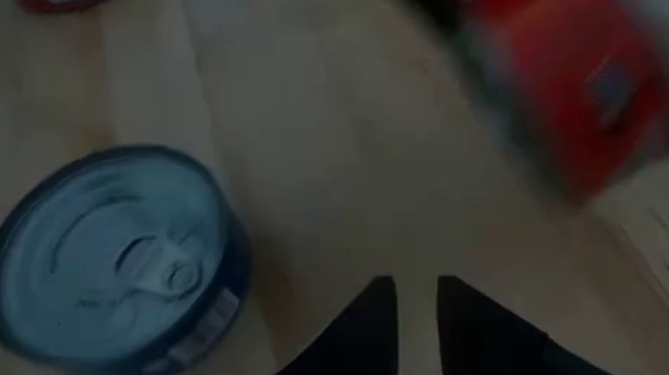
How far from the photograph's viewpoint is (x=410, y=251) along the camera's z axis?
0.619 ft

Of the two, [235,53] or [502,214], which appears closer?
[502,214]

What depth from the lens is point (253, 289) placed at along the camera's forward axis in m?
0.19

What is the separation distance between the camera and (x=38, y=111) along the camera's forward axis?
0.26 metres

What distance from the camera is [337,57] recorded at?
0.839ft

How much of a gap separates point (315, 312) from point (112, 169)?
0.309 feet

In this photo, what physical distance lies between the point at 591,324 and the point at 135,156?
180 millimetres

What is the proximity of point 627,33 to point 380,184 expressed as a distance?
0.394 ft

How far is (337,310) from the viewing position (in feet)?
0.59

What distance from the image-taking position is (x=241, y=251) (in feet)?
0.60

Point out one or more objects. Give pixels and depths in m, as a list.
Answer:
- blue tin (111,257): 0.171 m

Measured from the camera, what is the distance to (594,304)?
16.7 centimetres

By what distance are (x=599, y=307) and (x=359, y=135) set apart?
0.401 ft

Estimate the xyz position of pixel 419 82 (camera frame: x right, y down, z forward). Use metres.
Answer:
(0.042, -0.051, 0.239)

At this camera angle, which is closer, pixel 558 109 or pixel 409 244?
pixel 558 109

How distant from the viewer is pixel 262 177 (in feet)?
0.72

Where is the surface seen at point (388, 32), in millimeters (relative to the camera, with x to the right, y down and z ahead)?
(29, -83, 262)
